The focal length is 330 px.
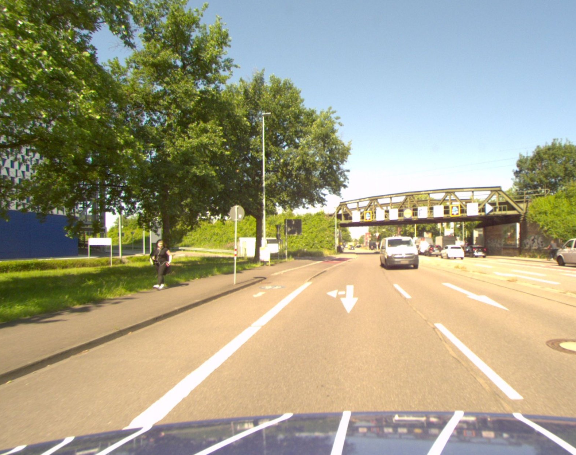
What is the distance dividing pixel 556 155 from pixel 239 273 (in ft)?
165

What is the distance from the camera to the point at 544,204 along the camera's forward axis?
102 feet

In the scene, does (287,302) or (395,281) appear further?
(395,281)

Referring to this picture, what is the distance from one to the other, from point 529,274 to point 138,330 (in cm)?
1686

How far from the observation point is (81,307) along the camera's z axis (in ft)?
29.9

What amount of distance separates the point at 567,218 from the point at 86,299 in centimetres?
3700

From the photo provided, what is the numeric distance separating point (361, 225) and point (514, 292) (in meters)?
52.8

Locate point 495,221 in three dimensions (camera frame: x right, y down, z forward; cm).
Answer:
(3039, -97, 4356)

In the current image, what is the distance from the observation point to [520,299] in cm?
790

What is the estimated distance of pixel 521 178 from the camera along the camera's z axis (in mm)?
48793

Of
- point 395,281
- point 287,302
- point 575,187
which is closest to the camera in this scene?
point 287,302

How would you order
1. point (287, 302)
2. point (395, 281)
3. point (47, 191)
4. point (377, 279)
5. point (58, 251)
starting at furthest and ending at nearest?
point (58, 251)
point (47, 191)
point (377, 279)
point (395, 281)
point (287, 302)

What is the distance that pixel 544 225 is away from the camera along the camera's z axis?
29.1 m

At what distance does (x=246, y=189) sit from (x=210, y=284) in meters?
16.4

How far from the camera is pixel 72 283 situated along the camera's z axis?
16240mm

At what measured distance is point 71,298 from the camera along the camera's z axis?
11.1 meters

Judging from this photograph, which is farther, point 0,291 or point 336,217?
point 336,217

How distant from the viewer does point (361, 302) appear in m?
8.96

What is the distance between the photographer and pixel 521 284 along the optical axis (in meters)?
10.7

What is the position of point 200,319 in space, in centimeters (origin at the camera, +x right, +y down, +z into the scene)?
(-188, 212, 798)

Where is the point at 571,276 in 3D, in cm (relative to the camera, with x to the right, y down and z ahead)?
(1358, 230, 1355)

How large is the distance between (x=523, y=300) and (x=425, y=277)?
6506 mm

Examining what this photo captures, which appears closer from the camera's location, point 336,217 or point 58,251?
point 58,251
